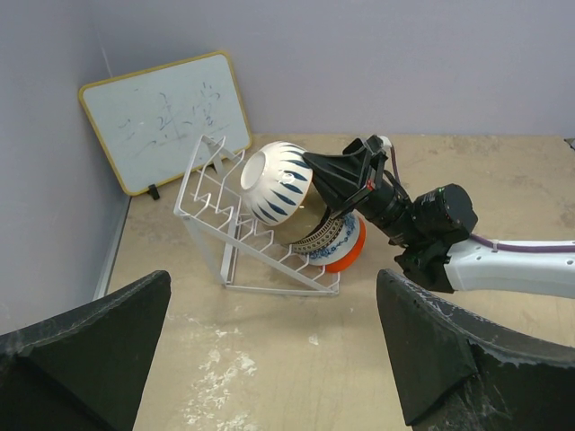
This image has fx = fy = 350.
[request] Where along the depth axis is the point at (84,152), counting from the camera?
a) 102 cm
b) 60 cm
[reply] b
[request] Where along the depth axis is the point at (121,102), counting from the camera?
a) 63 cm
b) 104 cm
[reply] a
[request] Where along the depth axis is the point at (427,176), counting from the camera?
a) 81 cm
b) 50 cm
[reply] a
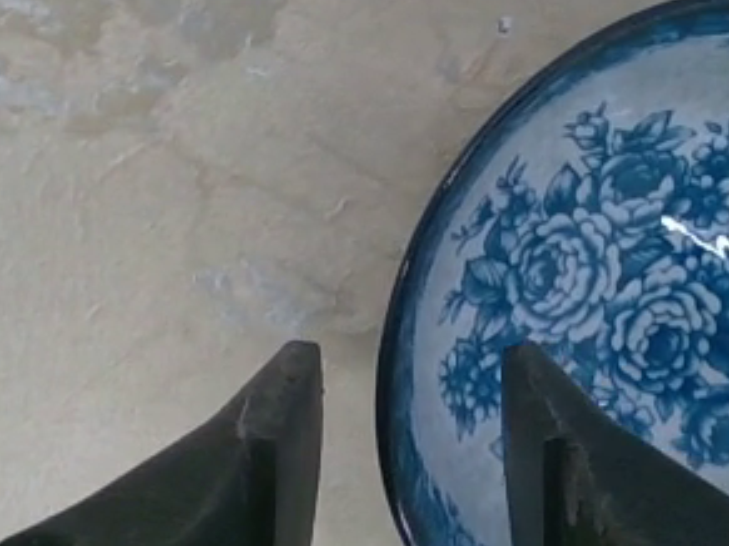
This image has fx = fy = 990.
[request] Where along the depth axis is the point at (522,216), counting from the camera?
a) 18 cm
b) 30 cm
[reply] a
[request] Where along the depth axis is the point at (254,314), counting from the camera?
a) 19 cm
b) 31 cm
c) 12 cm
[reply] a
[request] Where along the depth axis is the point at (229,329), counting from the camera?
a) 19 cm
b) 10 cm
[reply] a
